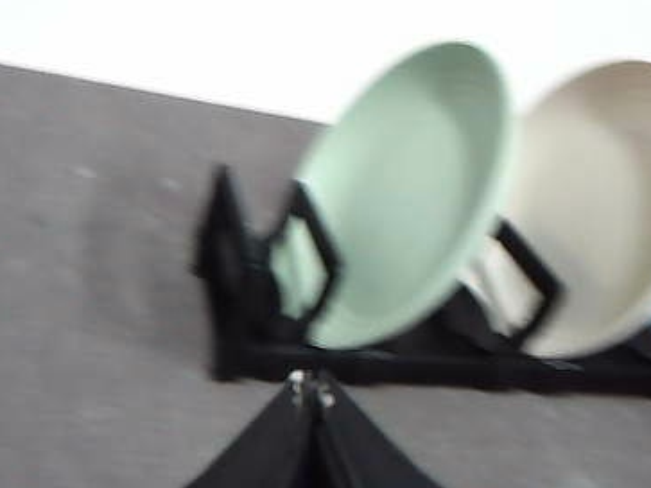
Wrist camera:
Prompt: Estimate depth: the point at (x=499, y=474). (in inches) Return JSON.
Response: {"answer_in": 17.6}

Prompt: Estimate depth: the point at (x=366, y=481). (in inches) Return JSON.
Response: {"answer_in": 3.7}

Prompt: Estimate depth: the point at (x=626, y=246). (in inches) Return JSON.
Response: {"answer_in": 19.6}

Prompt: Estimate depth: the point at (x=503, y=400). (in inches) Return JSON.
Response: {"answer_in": 20.0}

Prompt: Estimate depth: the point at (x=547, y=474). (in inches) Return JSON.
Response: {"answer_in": 18.1}

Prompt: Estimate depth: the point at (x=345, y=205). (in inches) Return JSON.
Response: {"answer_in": 21.2}

